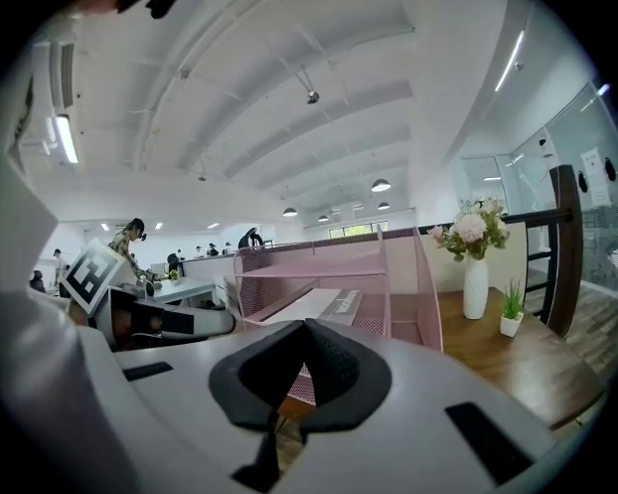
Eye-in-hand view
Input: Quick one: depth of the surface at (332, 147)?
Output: 3.54 metres.
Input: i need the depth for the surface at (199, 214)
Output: 4.15 metres.
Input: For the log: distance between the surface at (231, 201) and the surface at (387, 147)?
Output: 5.18 metres.
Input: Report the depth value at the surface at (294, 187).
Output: 5.30 metres.
